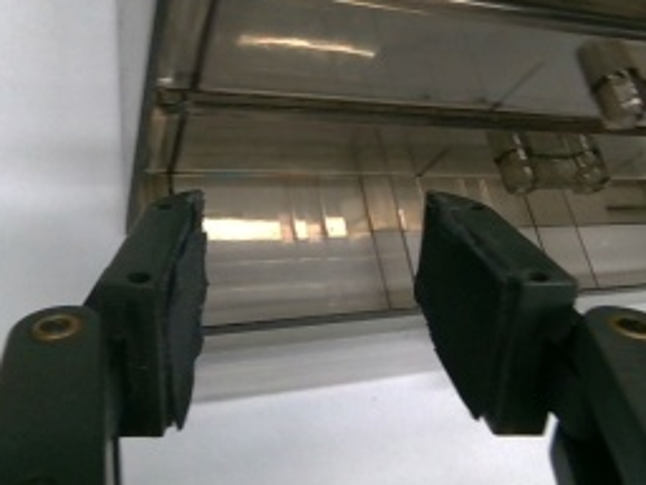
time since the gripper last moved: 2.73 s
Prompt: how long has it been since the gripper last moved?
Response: it's been 2.73 s since the gripper last moved.

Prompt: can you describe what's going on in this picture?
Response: a black two-fingered gripper is reaching toward a see-through, smoky brown organizer with clear handles on its right side. the organizer sits against a plain white background, and bright light is reflecting off its shiny panels.

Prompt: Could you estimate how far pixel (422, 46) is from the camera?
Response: around 10.7 cm

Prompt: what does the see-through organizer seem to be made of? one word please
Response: plastic

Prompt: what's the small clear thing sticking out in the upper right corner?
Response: a clear handle or knob

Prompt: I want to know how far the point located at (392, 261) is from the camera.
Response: around 19.4 cm

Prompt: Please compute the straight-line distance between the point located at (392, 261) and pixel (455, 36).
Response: around 9.9 cm

